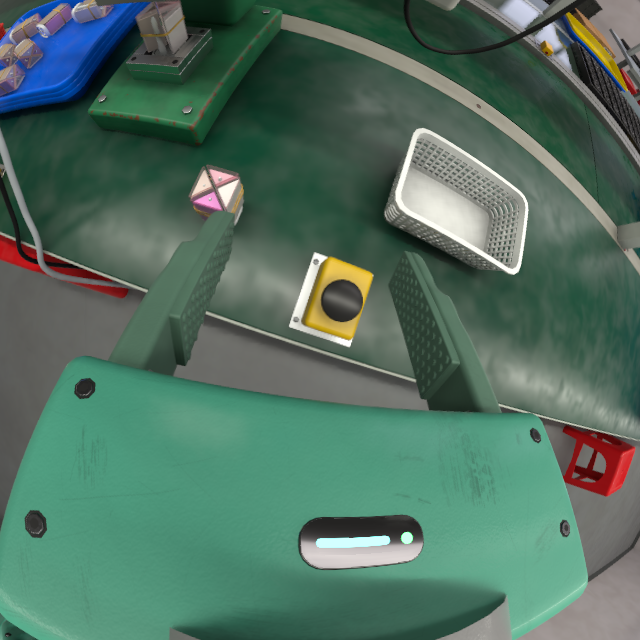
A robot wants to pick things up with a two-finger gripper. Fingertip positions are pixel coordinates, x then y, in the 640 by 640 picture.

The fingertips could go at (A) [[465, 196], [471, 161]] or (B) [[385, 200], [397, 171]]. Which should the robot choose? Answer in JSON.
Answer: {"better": "A", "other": "too_narrow"}

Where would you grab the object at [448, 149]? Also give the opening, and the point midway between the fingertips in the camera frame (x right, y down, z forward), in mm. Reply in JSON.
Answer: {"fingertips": [[373, 179], [408, 190]], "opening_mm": 38, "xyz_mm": [70, -133, 270]}

